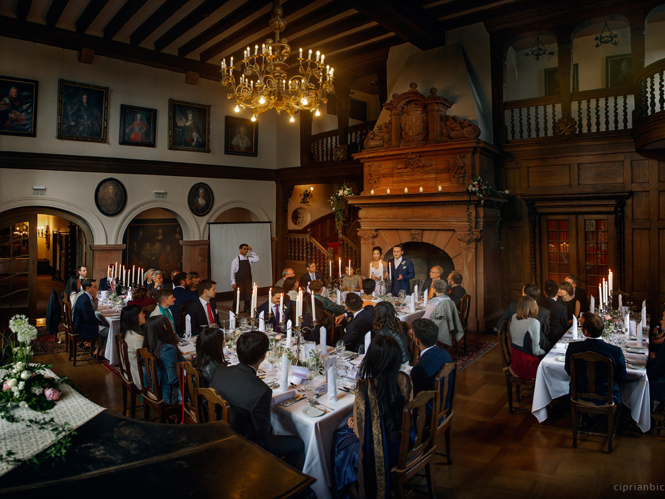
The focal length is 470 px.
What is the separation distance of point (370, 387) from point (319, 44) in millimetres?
9945

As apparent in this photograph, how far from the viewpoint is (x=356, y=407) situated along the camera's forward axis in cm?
313

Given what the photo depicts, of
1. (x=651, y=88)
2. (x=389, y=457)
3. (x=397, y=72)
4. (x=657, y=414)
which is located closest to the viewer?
(x=389, y=457)

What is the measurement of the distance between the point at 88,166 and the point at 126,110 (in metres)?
1.66

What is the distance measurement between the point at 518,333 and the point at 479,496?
207cm

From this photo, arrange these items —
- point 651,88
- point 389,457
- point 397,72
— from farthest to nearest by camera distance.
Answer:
point 397,72 → point 651,88 → point 389,457

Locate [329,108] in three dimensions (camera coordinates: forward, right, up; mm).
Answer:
(14259, -68, 4316)

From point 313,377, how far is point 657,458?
3.23m

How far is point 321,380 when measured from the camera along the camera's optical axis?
13.5 ft

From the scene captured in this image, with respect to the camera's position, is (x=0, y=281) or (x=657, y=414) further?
(x=0, y=281)

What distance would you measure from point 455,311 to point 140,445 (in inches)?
214

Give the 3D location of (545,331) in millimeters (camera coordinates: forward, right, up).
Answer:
(5522, 2560, -982)

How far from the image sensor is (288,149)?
14065 millimetres

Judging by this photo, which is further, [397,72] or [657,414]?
[397,72]

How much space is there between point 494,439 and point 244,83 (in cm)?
541

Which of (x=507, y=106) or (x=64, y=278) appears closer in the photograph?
(x=507, y=106)

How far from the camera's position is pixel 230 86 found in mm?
7061

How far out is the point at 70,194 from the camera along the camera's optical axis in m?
10.9

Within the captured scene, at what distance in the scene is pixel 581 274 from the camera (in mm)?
9103

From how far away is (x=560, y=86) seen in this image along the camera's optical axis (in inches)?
356

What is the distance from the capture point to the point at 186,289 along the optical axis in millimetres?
7011

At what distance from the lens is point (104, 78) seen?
11.2 meters

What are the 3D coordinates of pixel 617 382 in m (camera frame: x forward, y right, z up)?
(4.33, 2.69, -1.26)
